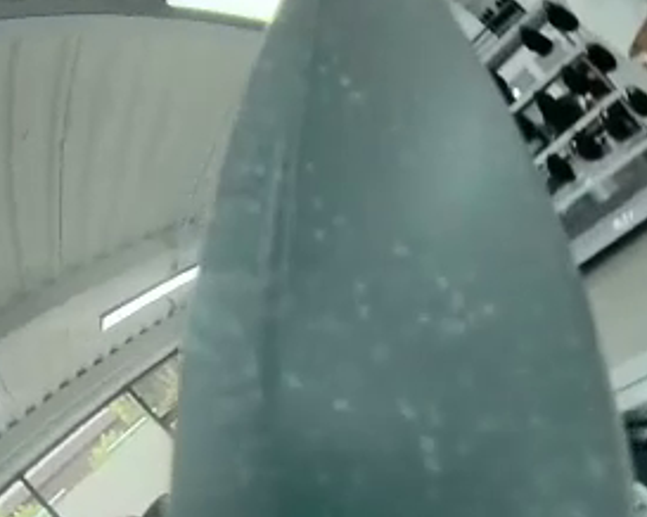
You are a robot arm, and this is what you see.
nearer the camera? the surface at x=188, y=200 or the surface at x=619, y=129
the surface at x=619, y=129

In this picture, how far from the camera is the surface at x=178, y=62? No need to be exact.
~2.1 metres

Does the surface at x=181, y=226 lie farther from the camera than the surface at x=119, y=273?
yes

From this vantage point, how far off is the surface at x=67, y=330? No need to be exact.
~3.0 metres

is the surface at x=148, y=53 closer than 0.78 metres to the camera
no

